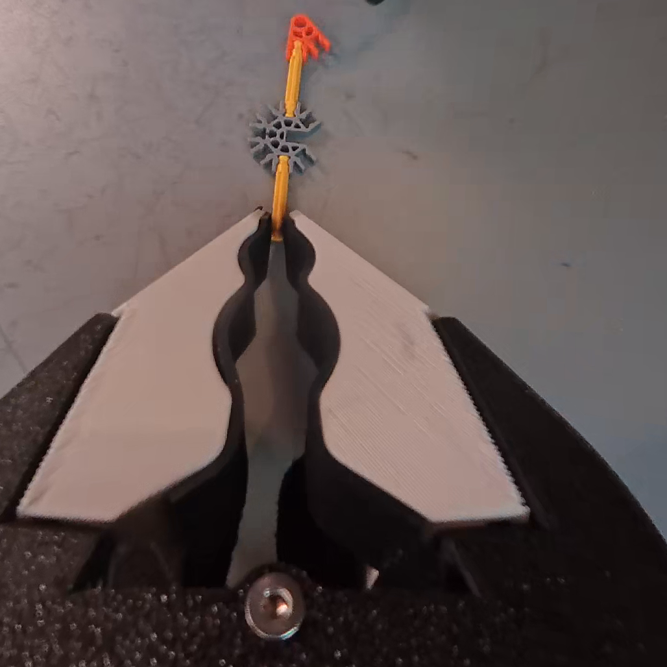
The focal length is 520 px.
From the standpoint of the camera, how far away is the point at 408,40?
0.159m

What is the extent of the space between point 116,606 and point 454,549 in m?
0.038

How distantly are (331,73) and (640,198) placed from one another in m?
0.101

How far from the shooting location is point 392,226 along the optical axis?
0.156 m

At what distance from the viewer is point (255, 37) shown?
15.5cm

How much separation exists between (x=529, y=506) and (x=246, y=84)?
139mm

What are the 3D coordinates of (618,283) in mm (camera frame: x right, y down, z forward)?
(81, -16, 161)

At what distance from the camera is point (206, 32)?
15.3cm

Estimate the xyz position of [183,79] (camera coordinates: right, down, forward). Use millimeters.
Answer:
(-48, -80, 152)

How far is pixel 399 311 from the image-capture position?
100mm

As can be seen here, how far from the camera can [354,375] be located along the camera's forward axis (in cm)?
8.7

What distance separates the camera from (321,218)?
6.04 inches

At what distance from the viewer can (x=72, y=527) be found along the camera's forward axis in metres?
0.064

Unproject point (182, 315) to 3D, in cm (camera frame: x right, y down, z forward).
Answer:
(-2.9, -0.4, 9.5)

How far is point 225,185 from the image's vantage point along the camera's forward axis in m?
0.151
